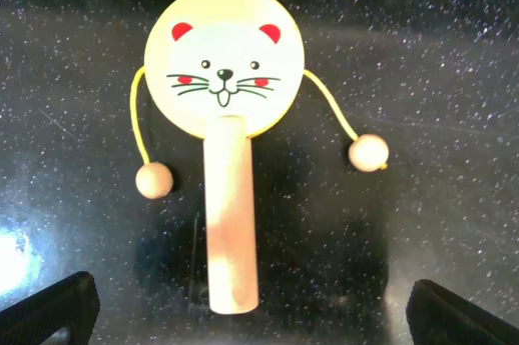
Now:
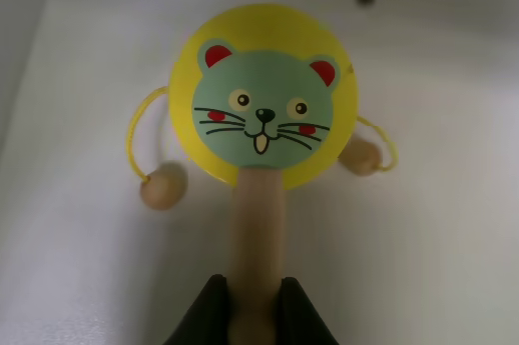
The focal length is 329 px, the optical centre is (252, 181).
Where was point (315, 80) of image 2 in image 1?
moved
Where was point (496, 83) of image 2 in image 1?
out of view
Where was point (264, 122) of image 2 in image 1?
moved
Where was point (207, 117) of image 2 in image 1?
moved
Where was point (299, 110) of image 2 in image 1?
moved
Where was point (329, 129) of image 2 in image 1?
moved
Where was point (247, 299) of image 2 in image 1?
moved
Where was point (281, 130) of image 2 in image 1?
moved
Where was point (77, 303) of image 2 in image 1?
out of view
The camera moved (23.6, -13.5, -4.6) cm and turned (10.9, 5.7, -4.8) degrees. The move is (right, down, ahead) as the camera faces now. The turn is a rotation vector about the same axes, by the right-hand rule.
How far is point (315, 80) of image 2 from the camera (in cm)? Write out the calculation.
Match in image 1: it moved, so can't triangulate
Depth by eye ~ 9.0 cm
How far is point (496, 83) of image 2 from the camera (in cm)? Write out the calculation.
Match in image 1: out of view, so can't triangulate
Depth by eye ~ 12.6 cm
